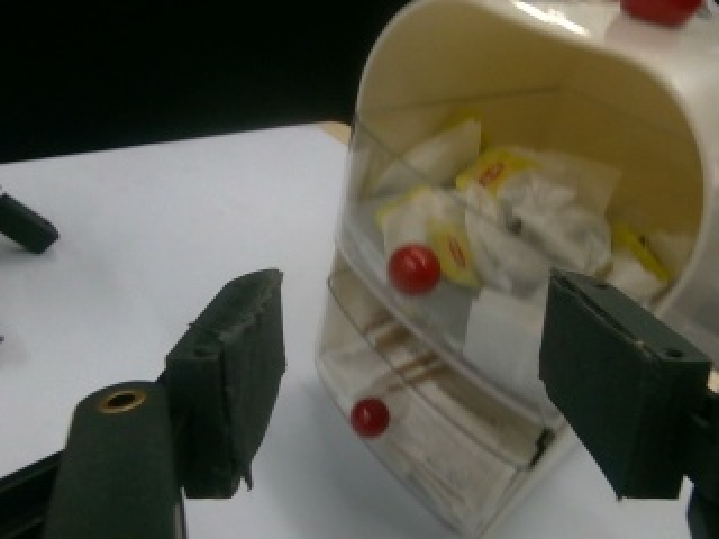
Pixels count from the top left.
Estimate depth: the surface at <322, 427>. Answer in centimetres. Answer in a sentence.
From the look of it, the surface at <322, 427> is 26.2 centimetres from the camera.
The surface at <97, 430> or the surface at <207, 508>: which one is nearer the camera? Answer in a sentence.
Out of the surface at <97, 430> and the surface at <207, 508>, closest to the camera is the surface at <97, 430>.
what is distance of the surface at <699, 90> to the camera
Answer in centimetres. Answer in a sentence.
Seen from the camera, the surface at <699, 90> lies at a depth of 11.0 centimetres.
